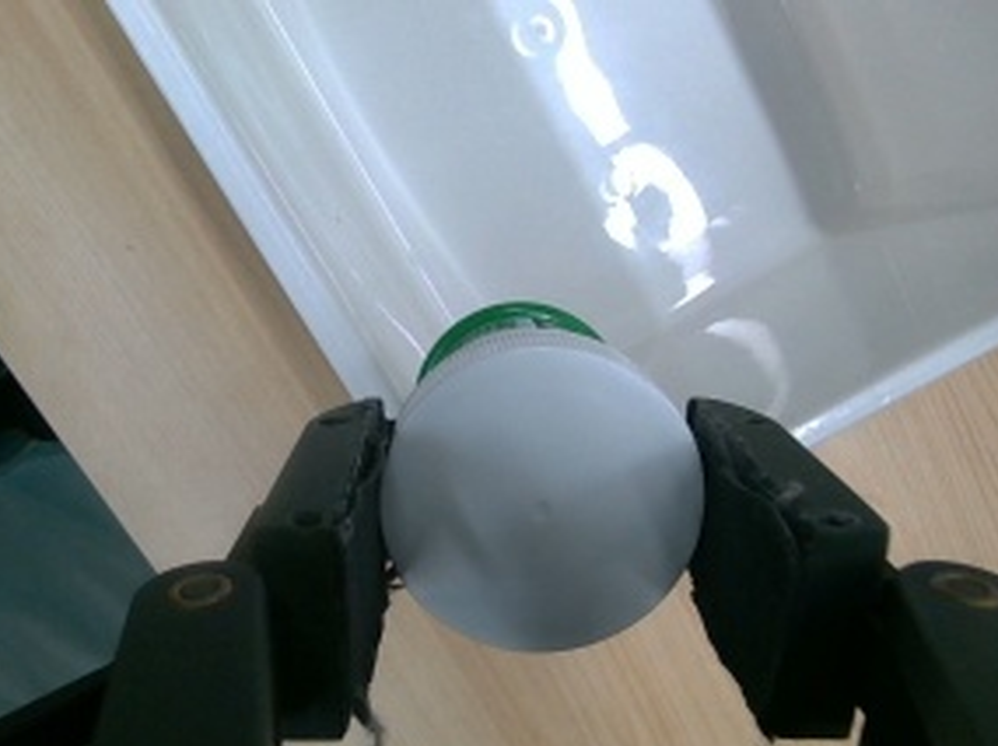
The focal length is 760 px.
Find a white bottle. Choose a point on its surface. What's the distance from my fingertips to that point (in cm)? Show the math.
Where the fingertips would meet: pixel (535, 464), depth ≈ 11.2 cm
White bottle: pixel (541, 513), depth ≈ 9.1 cm
Ahead = object depth − fingertip depth = 9.1 − 11.2 = -2.1 cm
Right of the fingertips ≈ -0.1 cm
Down from the fingertips ≈ 0.5 cm
Distance = √(ahead² + right² + down²) = √((-2.1)² + (-0.1)² + 0.5²) = 2.2 cm
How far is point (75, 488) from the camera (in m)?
0.449
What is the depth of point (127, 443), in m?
0.283
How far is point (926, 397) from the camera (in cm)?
28.1
